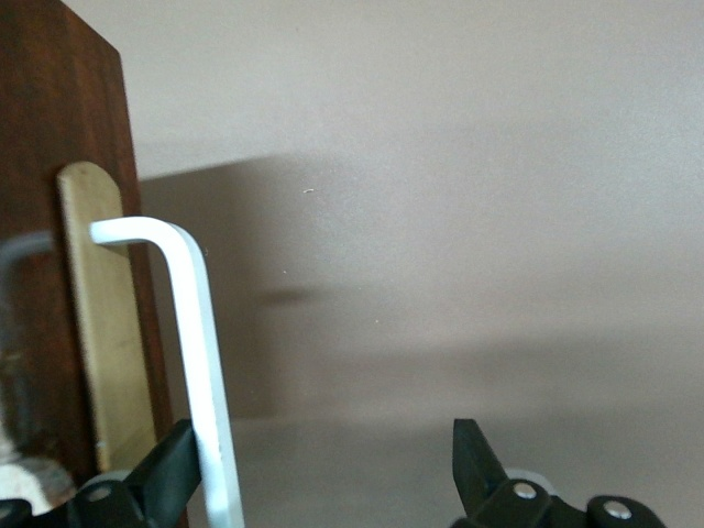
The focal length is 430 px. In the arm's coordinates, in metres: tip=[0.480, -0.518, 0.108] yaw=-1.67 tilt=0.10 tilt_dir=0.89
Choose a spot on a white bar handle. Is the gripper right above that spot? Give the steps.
White bar handle: pixel (177, 244)
Where the gripper would land: (355, 357)
Offset right in the picture ≈ -0.046 m
Offset up in the picture ≈ 0.072 m
Picture right, in the arm's axes = (cos(yaw), sin(yaw)) = (cos(-1.67), sin(-1.67)) = (-0.099, -0.995)
Picture up, in the arm's axes = (-sin(yaw), cos(yaw)) = (0.995, -0.099)
Move = offset right · picture right + offset up · picture up = -0.046 · (-0.099, -0.995) + 0.072 · (0.995, -0.099) = (0.076, 0.039) m
Target = tip + move = (0.480, -0.518) + (0.076, 0.039) = (0.556, -0.479) m
Length of the move = √(0.076² + 0.039²) = 0.085 m
Lined up (within 0.02 m)? 0.085 ≥ 0.02, so no
